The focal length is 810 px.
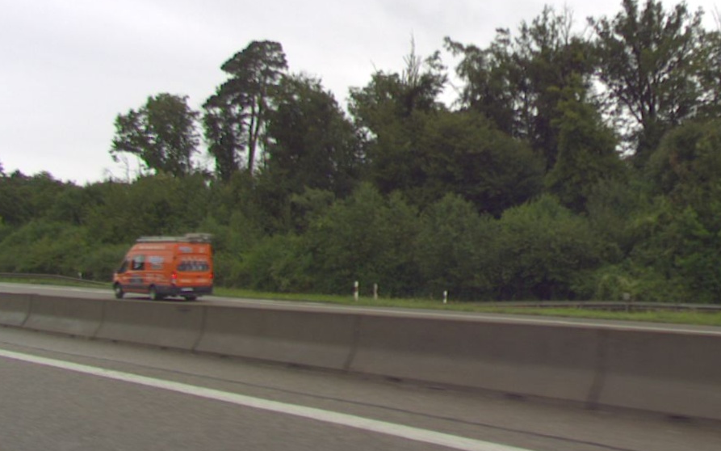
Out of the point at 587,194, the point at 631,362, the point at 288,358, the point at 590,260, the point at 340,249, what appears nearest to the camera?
the point at 631,362

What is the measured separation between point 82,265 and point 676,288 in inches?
2138

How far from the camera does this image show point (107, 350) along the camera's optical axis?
14730 millimetres

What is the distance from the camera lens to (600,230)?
1875 inches

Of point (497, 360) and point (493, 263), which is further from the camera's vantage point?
point (493, 263)

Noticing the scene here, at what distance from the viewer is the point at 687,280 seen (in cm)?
4275

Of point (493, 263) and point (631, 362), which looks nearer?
point (631, 362)

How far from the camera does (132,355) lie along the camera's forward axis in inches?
545

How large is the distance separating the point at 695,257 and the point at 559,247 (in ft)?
26.5

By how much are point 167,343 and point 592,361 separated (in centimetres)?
879

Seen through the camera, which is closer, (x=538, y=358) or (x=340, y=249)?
(x=538, y=358)

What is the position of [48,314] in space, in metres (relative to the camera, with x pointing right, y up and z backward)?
(-6.75, -1.94, -19.16)

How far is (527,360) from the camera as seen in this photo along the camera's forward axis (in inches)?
340

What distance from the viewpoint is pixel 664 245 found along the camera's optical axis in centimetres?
4643

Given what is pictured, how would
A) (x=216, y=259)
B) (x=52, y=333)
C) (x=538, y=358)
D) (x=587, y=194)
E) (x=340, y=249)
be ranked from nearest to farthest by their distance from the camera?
(x=538, y=358)
(x=52, y=333)
(x=216, y=259)
(x=340, y=249)
(x=587, y=194)

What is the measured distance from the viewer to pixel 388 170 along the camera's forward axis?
77302mm

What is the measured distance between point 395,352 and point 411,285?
4378 centimetres

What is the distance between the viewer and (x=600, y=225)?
47.8m

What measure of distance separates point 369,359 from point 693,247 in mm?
37315

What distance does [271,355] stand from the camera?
12.2 meters

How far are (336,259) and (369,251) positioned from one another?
2.99 m

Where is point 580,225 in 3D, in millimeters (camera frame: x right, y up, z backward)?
(13284, -18, -47416)

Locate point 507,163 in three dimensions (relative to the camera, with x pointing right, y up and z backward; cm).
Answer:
(1285, 526, -6933)
